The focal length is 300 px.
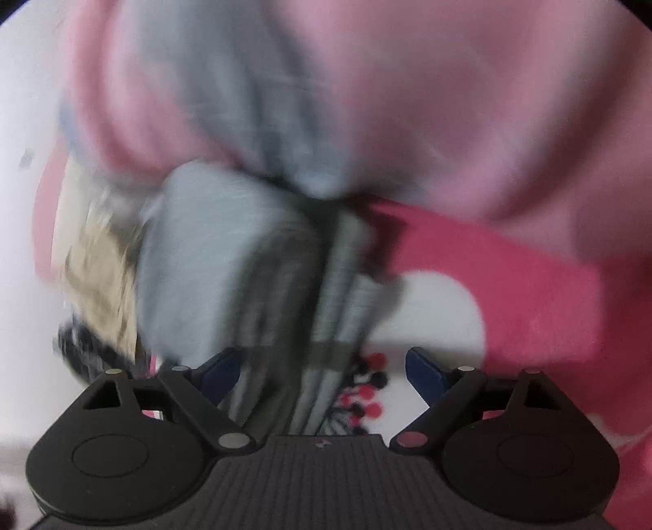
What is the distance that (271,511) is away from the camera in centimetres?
3.6

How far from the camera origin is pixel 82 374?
58.4 cm

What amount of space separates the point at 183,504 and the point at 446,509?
0.041 meters

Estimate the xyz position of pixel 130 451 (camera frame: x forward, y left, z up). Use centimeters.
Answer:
(4.2, 3.8, -3.4)

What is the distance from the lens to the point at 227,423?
0.199 feet

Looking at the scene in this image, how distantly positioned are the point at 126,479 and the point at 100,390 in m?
0.043

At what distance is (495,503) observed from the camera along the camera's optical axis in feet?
0.109

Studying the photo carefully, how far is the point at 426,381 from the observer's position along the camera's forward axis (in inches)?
4.34

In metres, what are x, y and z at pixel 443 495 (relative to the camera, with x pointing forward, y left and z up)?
(0.037, -0.019, -0.036)

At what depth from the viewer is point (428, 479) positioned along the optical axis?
0.042 metres

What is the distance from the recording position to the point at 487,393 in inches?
3.01

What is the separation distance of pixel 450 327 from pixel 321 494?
0.396 ft

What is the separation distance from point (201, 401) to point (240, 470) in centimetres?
3.1

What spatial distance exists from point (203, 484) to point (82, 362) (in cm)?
83.9

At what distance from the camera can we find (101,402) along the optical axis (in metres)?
0.064

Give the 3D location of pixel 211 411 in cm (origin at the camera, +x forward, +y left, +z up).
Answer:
(6.6, 2.8, -3.3)

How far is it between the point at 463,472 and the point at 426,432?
0.049 feet

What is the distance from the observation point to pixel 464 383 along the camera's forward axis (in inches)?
3.14
